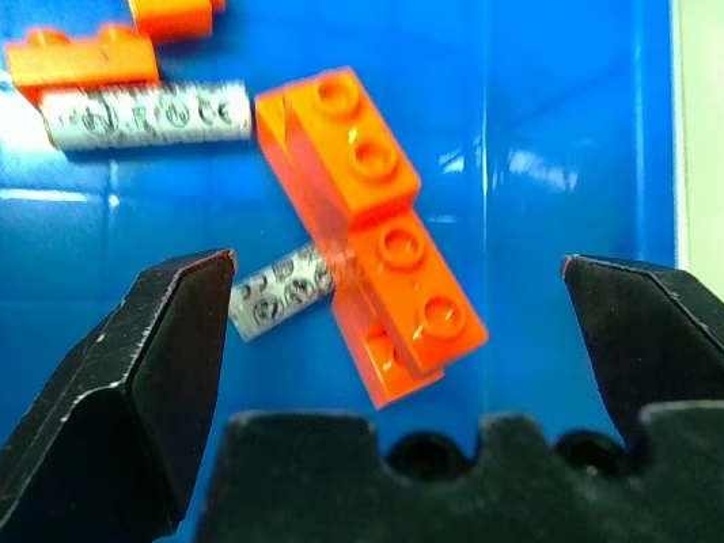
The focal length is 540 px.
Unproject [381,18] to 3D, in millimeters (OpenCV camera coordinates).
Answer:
(6, -75, 156)

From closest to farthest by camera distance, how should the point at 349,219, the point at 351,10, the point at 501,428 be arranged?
the point at 501,428, the point at 349,219, the point at 351,10

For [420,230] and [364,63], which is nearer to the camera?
[420,230]

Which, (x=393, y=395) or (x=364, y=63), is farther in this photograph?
(x=364, y=63)

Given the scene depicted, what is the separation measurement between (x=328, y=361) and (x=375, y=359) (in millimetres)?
22

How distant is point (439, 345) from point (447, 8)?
11.1cm

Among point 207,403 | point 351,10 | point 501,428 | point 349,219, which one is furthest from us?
point 351,10

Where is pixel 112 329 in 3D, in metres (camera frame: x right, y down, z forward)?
(-0.031, 0.007, 0.067)

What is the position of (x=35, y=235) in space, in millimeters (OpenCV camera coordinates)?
(-77, -9, 125)

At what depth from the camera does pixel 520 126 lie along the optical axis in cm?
14.5

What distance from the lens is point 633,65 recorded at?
0.113 metres

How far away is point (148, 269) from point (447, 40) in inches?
4.83

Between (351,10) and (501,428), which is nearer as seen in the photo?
(501,428)

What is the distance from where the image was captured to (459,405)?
150 mm

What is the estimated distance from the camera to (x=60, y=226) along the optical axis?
0.127 meters

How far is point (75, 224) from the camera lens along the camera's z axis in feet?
0.420

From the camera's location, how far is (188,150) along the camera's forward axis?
0.137 metres

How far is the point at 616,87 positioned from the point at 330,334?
9.1 cm

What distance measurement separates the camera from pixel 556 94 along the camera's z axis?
13.3 cm

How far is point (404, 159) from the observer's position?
0.110 m

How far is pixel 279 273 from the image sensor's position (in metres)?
0.131

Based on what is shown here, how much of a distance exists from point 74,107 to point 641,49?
0.125m

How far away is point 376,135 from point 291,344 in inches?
2.40
